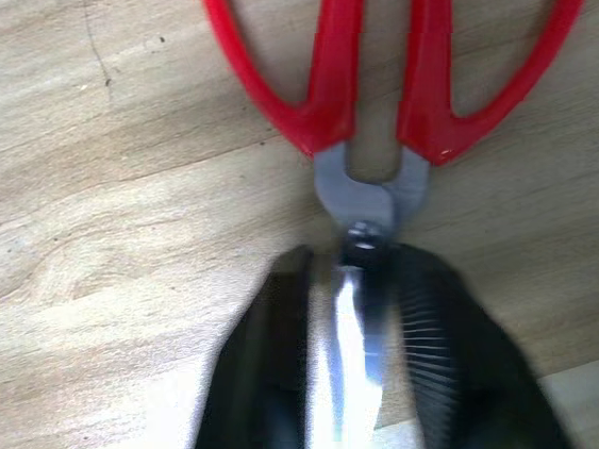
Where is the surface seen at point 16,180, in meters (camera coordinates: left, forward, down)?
(0.074, 0.111, -0.012)

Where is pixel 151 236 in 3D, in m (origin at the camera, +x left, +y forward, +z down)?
(0.038, 0.111, 0.003)

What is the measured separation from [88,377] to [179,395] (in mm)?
26

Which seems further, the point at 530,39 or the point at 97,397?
the point at 97,397

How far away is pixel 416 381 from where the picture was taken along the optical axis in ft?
0.250

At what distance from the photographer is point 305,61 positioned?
0.101 meters

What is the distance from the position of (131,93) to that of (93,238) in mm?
39

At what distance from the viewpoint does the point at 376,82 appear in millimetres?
100

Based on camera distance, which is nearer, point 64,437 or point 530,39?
point 530,39

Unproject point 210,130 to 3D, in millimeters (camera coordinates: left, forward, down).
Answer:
(22, 106, -24)

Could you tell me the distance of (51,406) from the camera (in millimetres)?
120

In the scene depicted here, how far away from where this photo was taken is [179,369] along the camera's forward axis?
4.54 inches

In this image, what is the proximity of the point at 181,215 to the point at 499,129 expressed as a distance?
82 mm

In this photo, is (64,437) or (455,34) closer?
(455,34)

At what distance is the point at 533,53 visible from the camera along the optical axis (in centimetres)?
9.5

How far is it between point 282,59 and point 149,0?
0.117 ft

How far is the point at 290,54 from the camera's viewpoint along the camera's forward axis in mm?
102

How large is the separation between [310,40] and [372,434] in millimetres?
102

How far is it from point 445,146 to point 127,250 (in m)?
0.085

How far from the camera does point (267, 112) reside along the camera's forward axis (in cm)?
10.0

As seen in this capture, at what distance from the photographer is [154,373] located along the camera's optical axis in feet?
0.381
